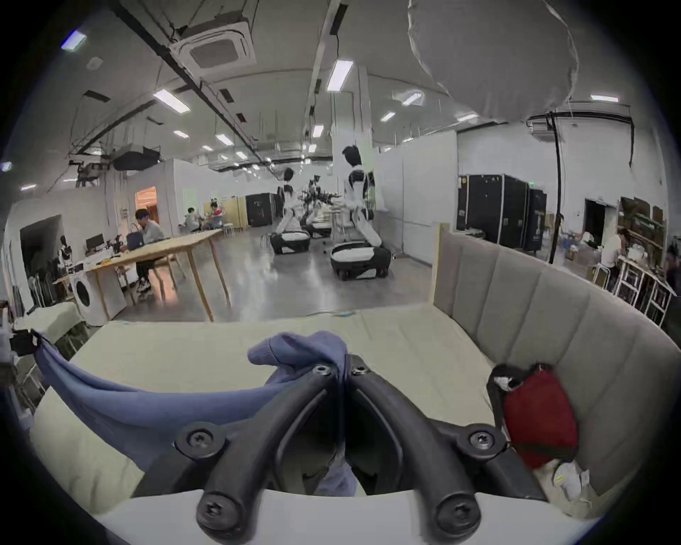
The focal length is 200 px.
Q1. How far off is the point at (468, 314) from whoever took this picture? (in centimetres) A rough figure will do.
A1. 63 centimetres

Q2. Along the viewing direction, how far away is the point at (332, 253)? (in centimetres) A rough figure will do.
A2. 244 centimetres

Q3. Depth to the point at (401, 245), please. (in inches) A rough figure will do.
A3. 122 inches

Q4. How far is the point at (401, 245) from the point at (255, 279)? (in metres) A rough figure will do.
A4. 2.25 metres

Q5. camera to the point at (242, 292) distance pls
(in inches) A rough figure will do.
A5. 87 inches

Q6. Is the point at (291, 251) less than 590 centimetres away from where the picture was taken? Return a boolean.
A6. true

